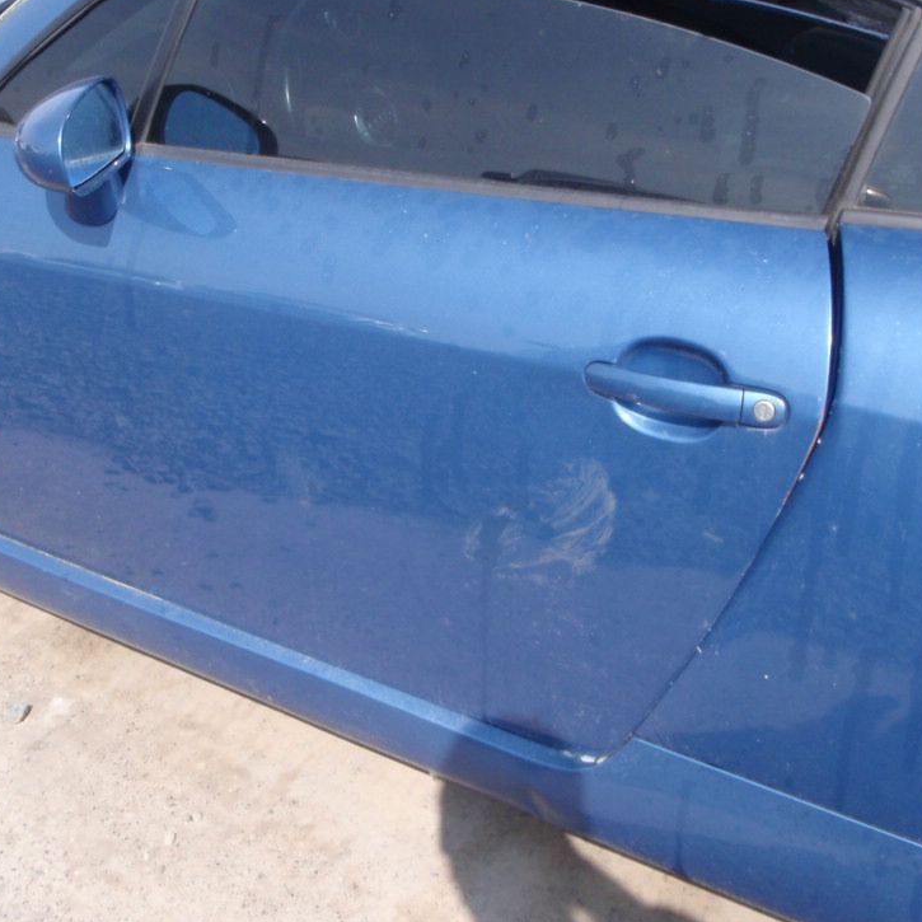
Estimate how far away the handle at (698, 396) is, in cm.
124.1
